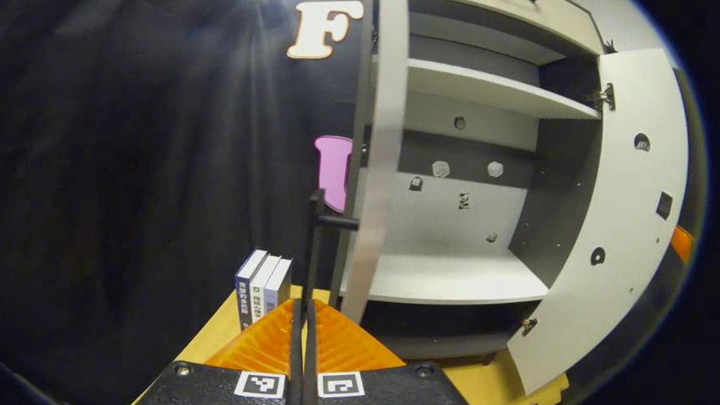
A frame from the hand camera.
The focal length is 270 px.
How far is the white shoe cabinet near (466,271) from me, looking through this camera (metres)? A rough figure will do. Roughly 0.57 m.
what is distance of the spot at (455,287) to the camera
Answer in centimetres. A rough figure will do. Around 52 cm.
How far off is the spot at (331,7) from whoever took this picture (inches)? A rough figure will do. Close to 28 in.
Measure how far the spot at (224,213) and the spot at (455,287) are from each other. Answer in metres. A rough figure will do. Just about 0.76 m.
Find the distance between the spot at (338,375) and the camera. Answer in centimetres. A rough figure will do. Around 7 cm.
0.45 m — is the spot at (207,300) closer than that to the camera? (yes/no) No.
